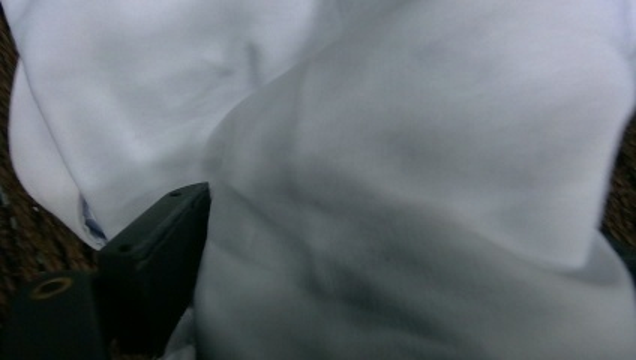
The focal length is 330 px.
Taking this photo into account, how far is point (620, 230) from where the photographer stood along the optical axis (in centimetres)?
12.2

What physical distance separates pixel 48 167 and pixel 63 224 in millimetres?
21

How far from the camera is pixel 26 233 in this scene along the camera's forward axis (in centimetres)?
12.6

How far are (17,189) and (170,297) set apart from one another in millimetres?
103

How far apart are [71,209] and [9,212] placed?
45mm

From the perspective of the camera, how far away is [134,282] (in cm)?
6.3

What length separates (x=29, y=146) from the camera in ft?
0.35

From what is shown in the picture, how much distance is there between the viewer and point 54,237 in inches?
4.86

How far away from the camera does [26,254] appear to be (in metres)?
0.12

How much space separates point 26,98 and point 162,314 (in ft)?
0.32

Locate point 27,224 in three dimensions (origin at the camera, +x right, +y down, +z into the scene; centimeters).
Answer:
(-11.3, 1.7, 12.6)

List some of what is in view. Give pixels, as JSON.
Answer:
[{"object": "cloth", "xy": [419, 135]}]

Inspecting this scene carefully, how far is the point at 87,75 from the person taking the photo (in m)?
0.11

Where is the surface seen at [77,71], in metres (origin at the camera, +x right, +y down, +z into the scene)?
(-0.081, -0.037, 0.109)

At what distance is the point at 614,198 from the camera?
0.407 ft
